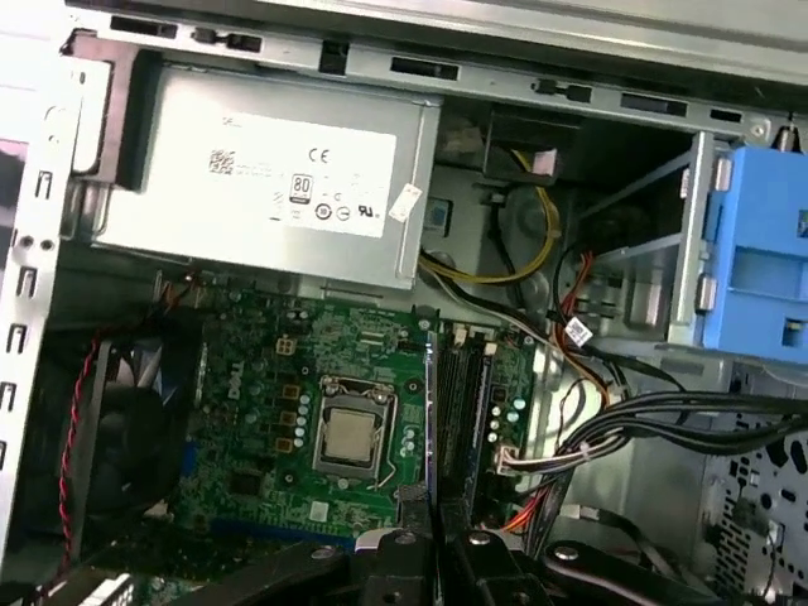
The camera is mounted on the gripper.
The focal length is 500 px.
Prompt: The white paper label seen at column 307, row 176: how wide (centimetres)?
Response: approximately 4.2 centimetres

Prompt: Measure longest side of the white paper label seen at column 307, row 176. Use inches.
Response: approximately 3.0 inches

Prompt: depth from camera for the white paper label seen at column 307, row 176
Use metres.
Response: approximately 0.204 metres

